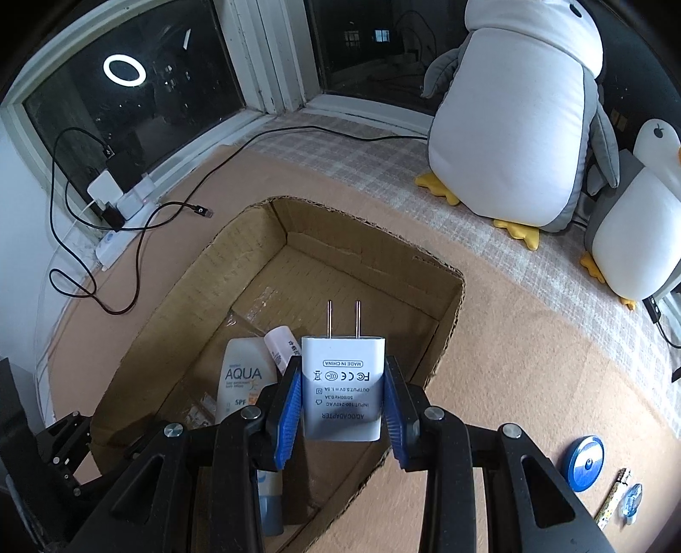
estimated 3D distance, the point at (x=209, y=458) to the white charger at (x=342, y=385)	5.8 cm
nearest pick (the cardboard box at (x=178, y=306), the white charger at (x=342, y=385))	The white charger
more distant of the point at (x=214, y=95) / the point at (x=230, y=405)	The point at (x=214, y=95)
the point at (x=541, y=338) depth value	17.4 cm
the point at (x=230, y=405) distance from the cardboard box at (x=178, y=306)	8.1 cm
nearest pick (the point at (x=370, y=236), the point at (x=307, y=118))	The point at (x=370, y=236)
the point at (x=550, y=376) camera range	15.7 cm
